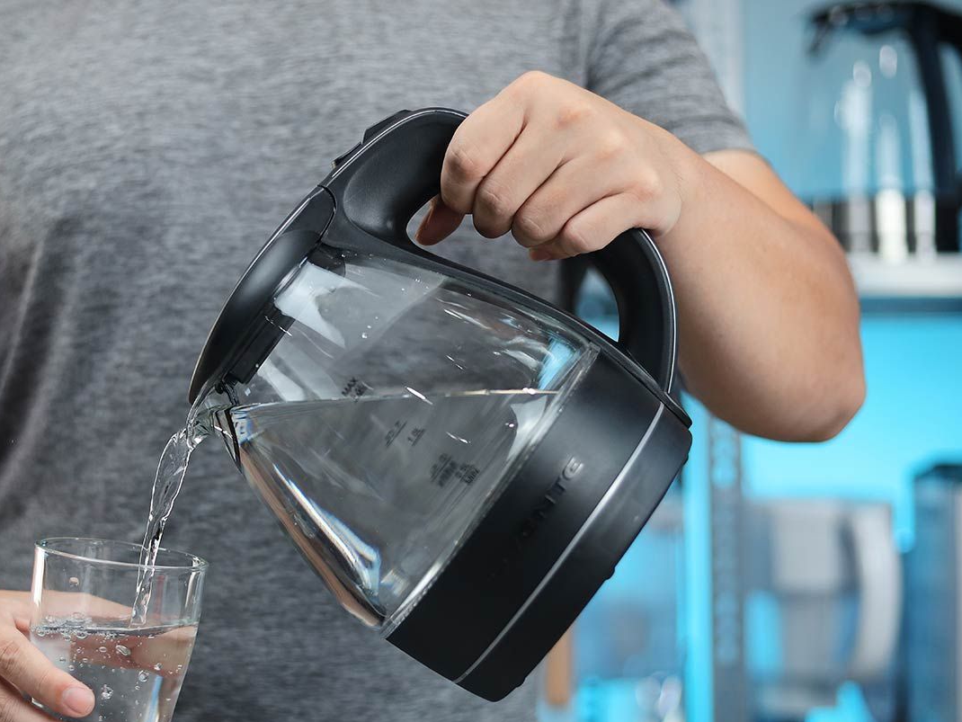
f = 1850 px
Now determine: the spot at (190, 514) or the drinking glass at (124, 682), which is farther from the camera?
the spot at (190, 514)
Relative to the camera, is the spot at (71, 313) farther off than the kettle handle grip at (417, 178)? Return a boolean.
true
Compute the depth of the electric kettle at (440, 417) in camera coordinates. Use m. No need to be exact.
0.76 m
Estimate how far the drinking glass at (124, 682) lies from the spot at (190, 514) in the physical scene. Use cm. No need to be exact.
18 cm
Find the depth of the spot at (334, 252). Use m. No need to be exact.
0.75 m
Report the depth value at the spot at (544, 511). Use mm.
735 mm
